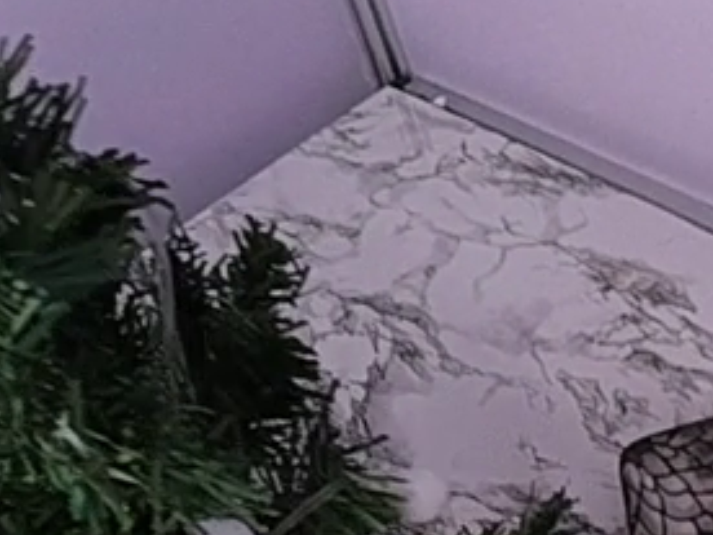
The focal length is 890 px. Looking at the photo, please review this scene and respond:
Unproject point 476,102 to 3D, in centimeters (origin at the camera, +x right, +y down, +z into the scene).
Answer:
(11.4, -15.5, 82.8)

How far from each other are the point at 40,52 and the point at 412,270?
0.371 m

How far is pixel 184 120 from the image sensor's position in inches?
32.84

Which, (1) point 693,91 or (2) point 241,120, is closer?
(1) point 693,91

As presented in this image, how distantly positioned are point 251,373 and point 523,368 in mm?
393

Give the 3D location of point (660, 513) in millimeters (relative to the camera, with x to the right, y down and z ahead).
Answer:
(163, 132, 448)

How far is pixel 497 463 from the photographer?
1.730 feet

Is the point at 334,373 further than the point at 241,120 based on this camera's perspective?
No

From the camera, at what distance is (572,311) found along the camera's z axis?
597 mm

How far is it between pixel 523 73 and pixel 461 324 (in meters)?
0.260

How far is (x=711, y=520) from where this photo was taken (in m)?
0.440

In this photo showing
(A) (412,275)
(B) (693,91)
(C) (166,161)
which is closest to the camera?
(B) (693,91)

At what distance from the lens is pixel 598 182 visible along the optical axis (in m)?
0.683

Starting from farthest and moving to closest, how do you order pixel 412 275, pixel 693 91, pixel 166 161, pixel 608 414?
pixel 166 161, pixel 412 275, pixel 693 91, pixel 608 414

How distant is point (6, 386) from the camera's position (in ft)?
0.517

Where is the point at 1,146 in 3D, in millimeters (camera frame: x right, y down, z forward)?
(-69, -23, 162)

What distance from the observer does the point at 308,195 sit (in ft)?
2.603

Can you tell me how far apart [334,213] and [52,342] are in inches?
23.70

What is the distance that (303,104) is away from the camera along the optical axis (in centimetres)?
90.8

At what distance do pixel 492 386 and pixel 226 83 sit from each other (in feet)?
1.411

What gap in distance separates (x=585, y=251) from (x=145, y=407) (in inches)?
20.05

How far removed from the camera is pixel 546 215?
26.55 inches

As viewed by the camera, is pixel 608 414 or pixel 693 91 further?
pixel 693 91
